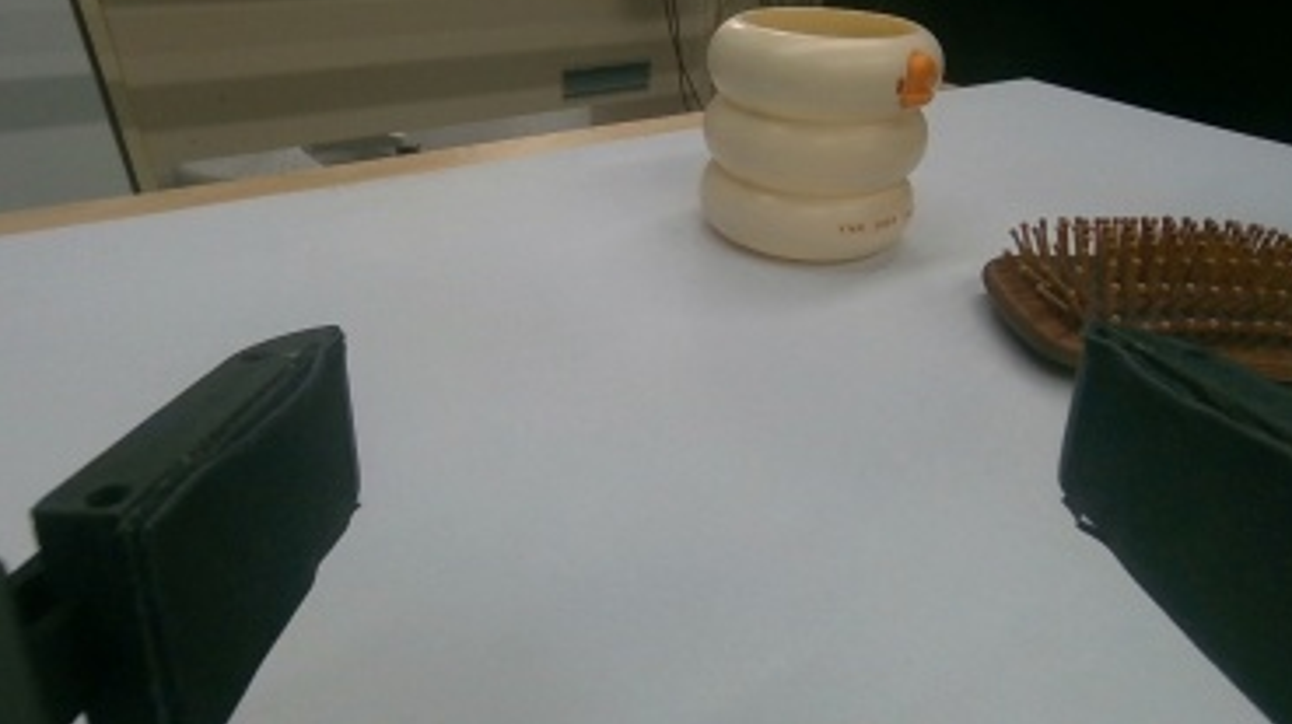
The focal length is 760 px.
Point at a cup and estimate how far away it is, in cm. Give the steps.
Pixel: (814, 134)
Opposite edges: (704, 128), (924, 140)
Apparent span = sqrt((924 - 704)^2 + (140 - 128)^2) = 220 px
Physical span ≈ 9.6 cm
Depth = focal length * physical span / apparent span = 760 * 9.6 / 220 = 33.2 cm
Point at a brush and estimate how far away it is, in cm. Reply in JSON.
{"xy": [1178, 285], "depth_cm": 27.9}
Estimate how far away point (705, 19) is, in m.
1.668
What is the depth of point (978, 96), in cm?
62.2
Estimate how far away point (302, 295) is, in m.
0.316
